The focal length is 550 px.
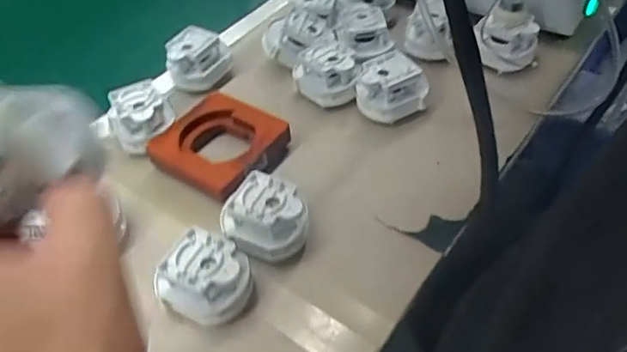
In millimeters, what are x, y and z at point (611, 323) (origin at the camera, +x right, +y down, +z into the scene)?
(148, 73, 274)

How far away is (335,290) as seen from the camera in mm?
423

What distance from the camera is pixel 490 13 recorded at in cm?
55.3

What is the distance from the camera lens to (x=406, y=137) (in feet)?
1.73

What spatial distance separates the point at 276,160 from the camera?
0.51m

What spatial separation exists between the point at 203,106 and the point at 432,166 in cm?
22.5

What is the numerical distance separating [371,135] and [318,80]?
7.6cm

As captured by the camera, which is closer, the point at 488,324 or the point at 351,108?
the point at 488,324

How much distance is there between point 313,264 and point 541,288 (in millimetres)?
189

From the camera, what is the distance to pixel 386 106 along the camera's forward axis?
53.2 cm

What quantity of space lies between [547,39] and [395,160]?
9.14 inches

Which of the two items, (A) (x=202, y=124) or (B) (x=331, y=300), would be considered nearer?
(B) (x=331, y=300)

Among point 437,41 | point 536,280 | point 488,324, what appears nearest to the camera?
point 536,280

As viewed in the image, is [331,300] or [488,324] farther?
[331,300]

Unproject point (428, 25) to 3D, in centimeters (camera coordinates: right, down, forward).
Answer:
(11.9, -15.7, 56.9)

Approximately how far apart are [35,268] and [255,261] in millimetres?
254

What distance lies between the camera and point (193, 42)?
22.02 inches

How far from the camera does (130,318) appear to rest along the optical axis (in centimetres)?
19.0

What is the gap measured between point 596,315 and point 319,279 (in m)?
0.21

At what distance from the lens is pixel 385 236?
46.3cm

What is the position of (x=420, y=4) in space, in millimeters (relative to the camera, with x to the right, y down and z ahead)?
(116, -185, 592)

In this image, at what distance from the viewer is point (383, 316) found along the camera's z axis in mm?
403

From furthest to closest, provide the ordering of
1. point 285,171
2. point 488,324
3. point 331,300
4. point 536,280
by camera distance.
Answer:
point 285,171, point 331,300, point 488,324, point 536,280
